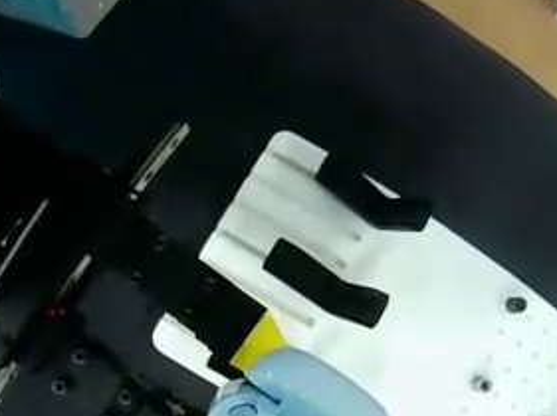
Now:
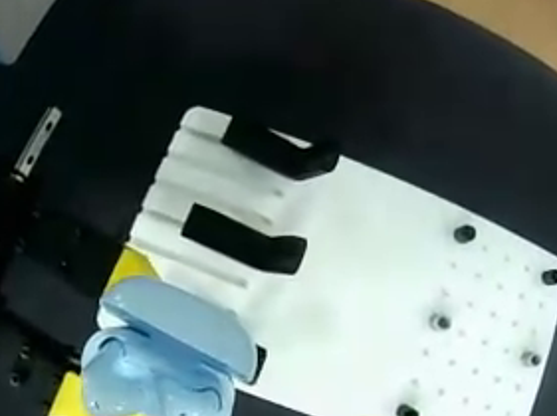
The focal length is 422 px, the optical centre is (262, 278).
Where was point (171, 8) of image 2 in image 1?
[266, 18]
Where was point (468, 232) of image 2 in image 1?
[520, 304]
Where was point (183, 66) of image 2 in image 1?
[274, 83]
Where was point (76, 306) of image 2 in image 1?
[129, 317]
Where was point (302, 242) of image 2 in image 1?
[383, 297]
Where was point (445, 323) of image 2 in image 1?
[486, 387]
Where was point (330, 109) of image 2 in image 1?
[411, 158]
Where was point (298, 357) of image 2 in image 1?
hidden
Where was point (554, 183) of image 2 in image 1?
out of view
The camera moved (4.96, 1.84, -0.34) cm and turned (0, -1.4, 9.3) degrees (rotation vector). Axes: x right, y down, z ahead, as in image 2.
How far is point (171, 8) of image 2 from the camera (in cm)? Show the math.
Match in image 1: (266, 18)
Lens distortion: too large to triangulate
Depth ≈ 27.9 cm
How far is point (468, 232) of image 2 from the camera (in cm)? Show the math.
Match in image 1: (520, 304)
Lens distortion: too large to triangulate
Depth ≈ 24.8 cm
